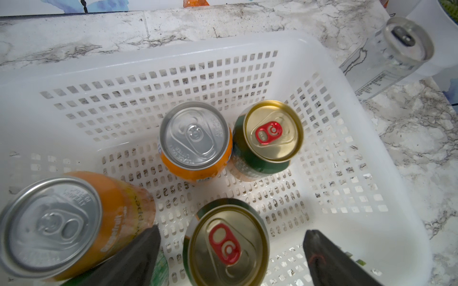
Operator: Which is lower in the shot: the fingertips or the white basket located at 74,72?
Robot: the fingertips
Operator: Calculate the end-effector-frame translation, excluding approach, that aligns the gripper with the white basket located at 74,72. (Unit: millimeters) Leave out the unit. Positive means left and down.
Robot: (+140, -78)
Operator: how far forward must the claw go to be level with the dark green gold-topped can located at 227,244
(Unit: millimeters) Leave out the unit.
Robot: 6
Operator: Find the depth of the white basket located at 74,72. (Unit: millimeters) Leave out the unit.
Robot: 143
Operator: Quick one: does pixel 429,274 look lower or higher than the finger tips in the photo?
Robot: lower
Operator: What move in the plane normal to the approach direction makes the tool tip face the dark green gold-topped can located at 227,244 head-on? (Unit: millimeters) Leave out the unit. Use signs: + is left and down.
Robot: (+3, +17)
